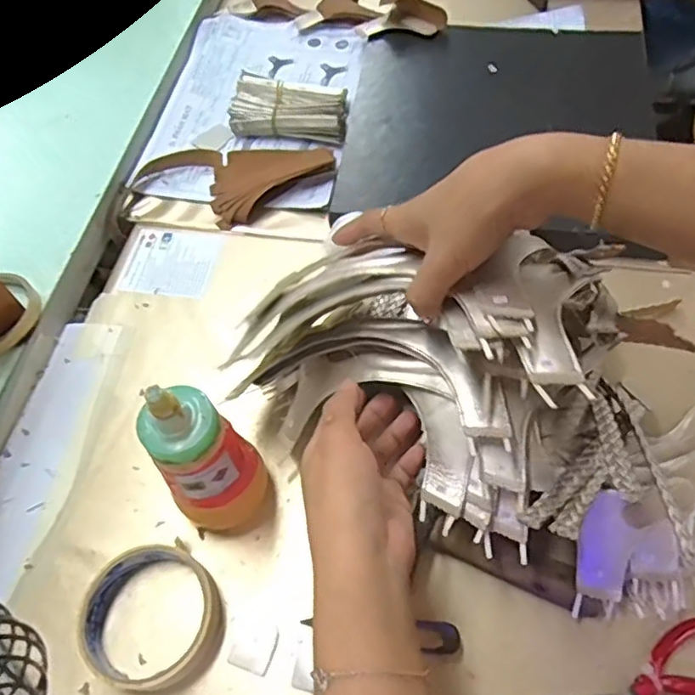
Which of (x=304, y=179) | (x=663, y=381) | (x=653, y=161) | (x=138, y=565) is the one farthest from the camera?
(x=304, y=179)

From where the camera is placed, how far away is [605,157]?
0.965ft

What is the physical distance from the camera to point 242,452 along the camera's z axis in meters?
0.398

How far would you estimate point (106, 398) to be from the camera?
20.03 inches

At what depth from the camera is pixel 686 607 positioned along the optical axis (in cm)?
39.4

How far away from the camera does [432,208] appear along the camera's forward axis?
339 mm

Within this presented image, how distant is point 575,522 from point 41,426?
0.408 m

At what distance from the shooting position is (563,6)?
0.728m

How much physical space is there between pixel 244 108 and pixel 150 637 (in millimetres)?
505

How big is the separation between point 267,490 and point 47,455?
180 mm

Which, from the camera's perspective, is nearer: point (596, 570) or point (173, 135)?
point (596, 570)

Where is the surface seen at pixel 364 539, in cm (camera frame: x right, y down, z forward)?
(0.8, 9.3, 29.8)

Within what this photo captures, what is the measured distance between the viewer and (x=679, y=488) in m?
0.368

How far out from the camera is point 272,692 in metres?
0.388

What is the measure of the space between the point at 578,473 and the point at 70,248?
464mm

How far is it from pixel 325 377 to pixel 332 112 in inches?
12.65

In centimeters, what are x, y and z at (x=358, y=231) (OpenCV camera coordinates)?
(0.7, -7.8, 41.3)

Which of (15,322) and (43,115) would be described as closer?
(15,322)

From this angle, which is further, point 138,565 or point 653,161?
point 138,565

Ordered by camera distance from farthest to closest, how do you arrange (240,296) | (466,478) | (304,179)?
(304,179) → (240,296) → (466,478)

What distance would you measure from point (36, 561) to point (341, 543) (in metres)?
0.274

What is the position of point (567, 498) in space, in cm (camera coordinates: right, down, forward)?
(12.8, 8.8, 35.7)

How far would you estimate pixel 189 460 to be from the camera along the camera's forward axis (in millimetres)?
353
